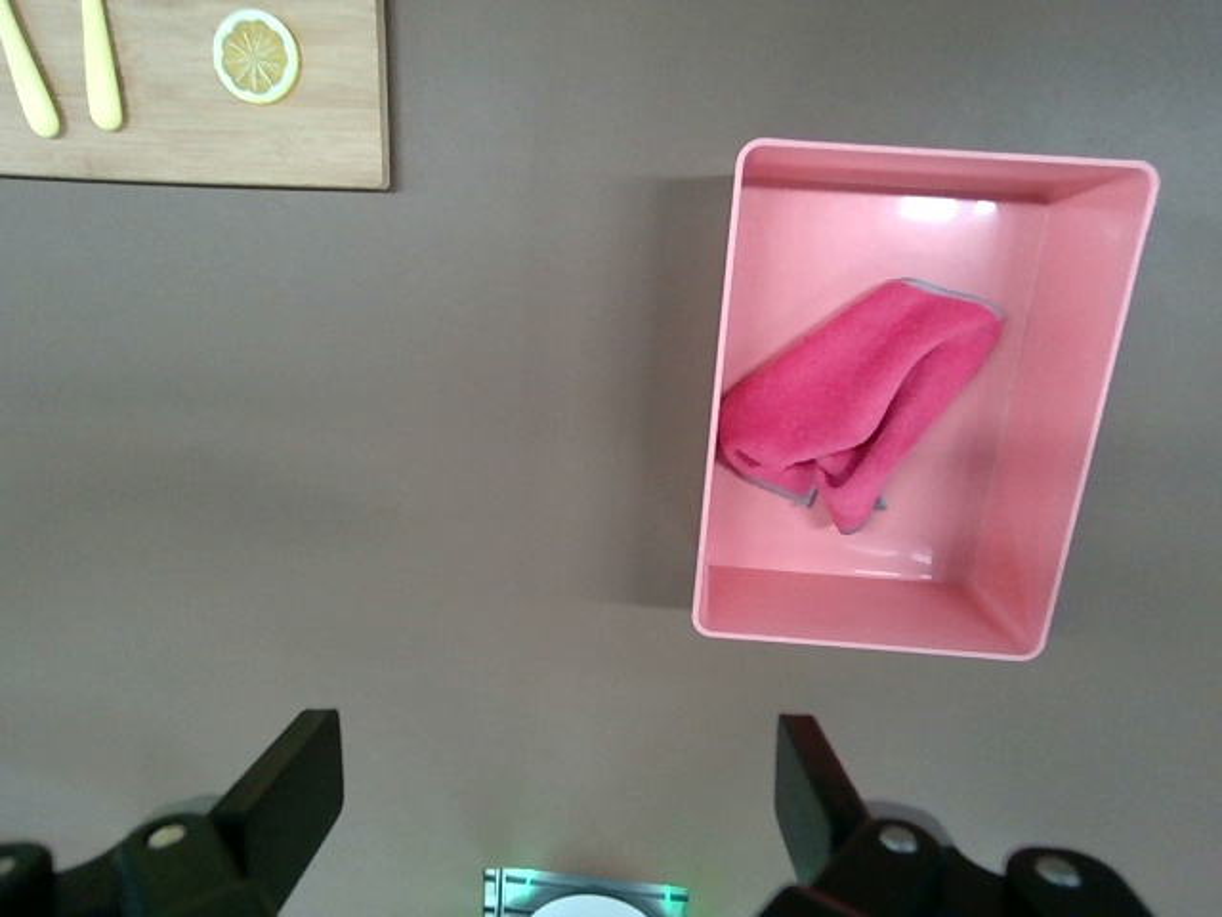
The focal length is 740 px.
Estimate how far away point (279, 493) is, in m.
0.608
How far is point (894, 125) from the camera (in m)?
0.511
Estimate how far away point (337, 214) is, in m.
0.547
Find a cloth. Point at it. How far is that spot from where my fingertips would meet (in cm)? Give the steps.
Where the fingertips would meet: at (567, 730), depth ≈ 16.4 cm
Cloth: at (858, 390), depth ≈ 52.6 cm
Ahead = object depth - fingertip depth = 52.6 - 16.4 = 36.2 cm
Right of the fingertips ≈ 18.4 cm
Down from the fingertips ≈ -11.0 cm
Distance = sqrt(ahead^2 + right^2 + down^2) = sqrt(36.2^2 + 18.4^2 + (-11.0)^2) = 42.1 cm
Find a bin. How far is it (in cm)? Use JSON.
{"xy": [1098, 383], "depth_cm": 45.8}
